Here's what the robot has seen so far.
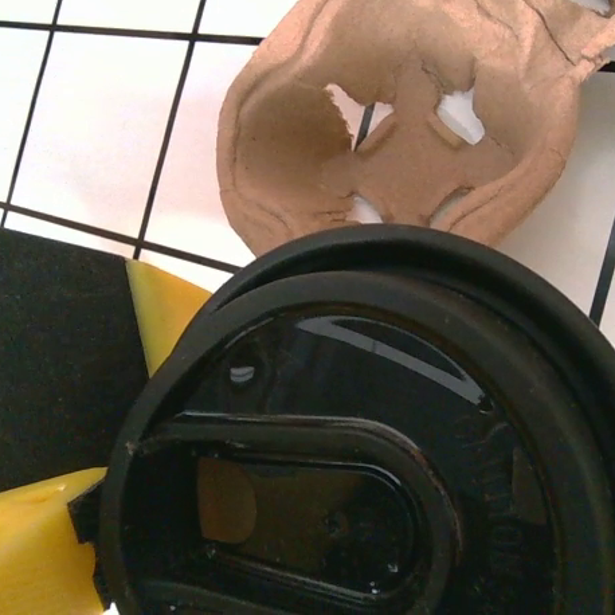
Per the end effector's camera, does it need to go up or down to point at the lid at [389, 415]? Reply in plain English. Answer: Shift up.
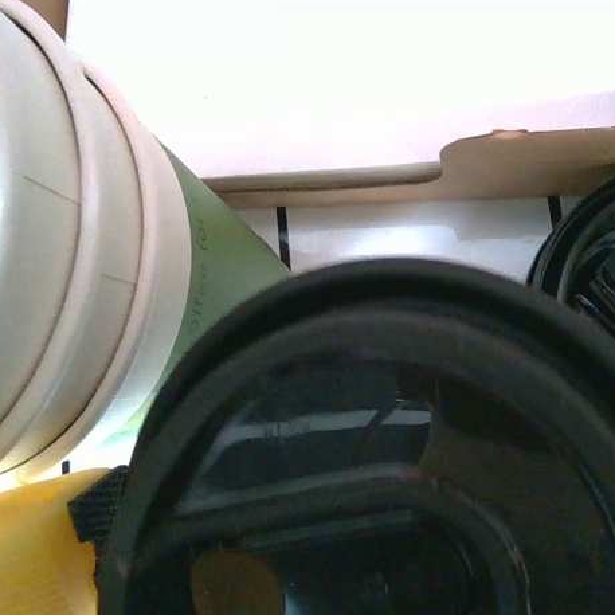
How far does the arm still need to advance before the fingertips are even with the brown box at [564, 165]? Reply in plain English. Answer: I'd say 9.5 cm.
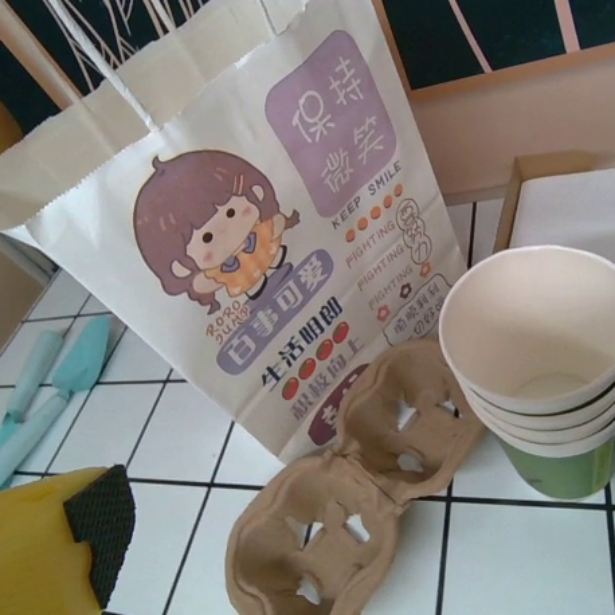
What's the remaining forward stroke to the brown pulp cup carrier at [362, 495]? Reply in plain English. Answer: 18.5 cm along the approach axis.
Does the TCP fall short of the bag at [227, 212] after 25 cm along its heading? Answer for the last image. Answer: No.
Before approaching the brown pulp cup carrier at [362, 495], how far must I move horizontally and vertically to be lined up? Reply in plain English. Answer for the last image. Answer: 1.1 cm left and 19.7 cm down in the gripper frame.
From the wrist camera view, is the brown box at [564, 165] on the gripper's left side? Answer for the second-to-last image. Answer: No.
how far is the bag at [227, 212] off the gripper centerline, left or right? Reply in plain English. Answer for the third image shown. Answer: Just about 7.5 cm left.
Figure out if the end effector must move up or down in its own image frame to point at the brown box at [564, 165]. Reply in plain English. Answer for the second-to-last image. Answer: That's a move up.
